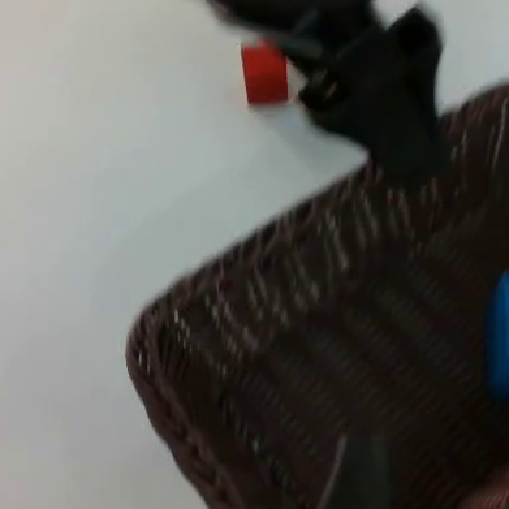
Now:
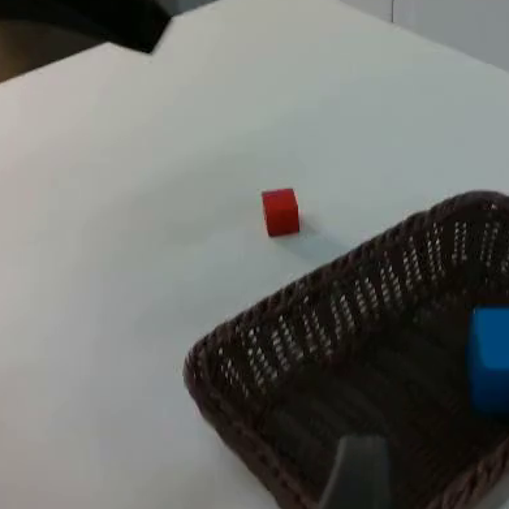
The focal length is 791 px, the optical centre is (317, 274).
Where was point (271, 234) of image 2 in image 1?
[251, 103]
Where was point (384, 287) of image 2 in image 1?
[391, 213]
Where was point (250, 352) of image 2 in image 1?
[215, 312]
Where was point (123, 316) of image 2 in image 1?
[60, 219]
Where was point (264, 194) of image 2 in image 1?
[244, 50]
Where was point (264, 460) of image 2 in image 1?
[225, 494]
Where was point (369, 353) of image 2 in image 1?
[365, 297]
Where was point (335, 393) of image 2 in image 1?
[321, 353]
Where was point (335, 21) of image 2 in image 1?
out of view
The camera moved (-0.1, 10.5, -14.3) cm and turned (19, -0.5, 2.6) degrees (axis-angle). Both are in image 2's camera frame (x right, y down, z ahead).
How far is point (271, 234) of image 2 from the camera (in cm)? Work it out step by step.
In image 1: (251, 103)
Lens distortion: small
With the camera's turn undone = (251, 103) rotated by (-19, 0.5, -2.6) degrees = (257, 371)
Shift in y = 371 − 234 = 137 px
Pixels from centre = 371 − 274 = 97 px
Depth = (focal length × move down − pixels from centre × move ahead) ÷ shift = (791 × 10.5 − 97 × (-14.3)) ÷ 137 = (8305.5 − (-1387.1)) ÷ 137 = 9692.6 ÷ 137 = 70.7 cm
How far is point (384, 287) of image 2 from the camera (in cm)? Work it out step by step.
In image 1: (391, 213)
Lens distortion: small
With the camera's turn undone = (391, 213) rotated by (-19, 0.5, -2.6) degrees = (404, 476)
Shift in y = 476 − 287 = 189 px
Pixels from centre = 476 − 274 = 202 px
Depth = (focal length × move down − pixels from centre × move ahead) ÷ shift = (791 × 10.5 − 202 × (-14.3)) ÷ 189 = (8305.5 − (-2888.6)) ÷ 189 = 11194.1 ÷ 189 = 59.2 cm
